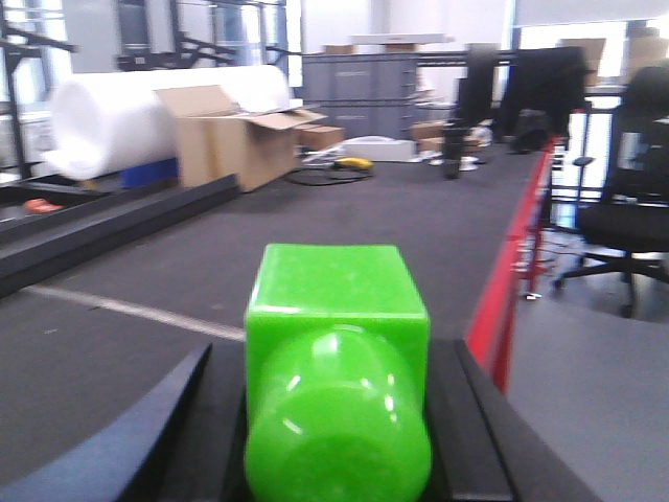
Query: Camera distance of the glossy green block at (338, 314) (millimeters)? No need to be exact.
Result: 93 millimeters
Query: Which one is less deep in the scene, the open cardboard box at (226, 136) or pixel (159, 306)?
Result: pixel (159, 306)
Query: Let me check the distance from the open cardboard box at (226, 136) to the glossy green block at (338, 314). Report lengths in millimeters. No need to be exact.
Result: 1167 millimeters
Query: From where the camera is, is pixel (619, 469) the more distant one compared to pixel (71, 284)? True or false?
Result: true
